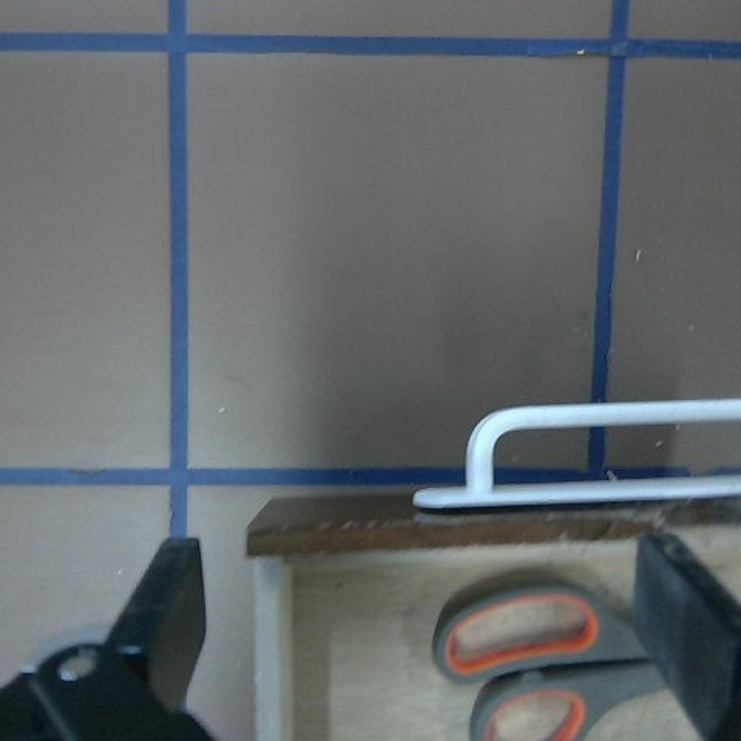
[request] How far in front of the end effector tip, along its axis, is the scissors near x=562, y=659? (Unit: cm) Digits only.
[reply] 11.9
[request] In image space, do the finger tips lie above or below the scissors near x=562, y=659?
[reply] above
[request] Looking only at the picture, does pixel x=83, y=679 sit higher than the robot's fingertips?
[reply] no
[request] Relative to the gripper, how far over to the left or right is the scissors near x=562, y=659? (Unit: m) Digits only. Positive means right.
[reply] +0.066
